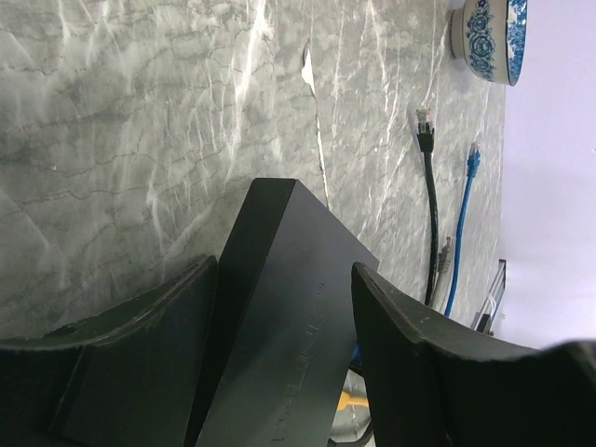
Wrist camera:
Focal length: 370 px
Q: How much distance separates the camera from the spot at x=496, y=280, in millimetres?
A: 747 millimeters, roughly.
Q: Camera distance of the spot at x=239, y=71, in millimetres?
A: I'd estimate 157 millimeters.
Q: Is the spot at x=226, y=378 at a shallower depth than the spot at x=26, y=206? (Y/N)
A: N.
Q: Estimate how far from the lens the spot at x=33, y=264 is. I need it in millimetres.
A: 103 millimeters, roughly.
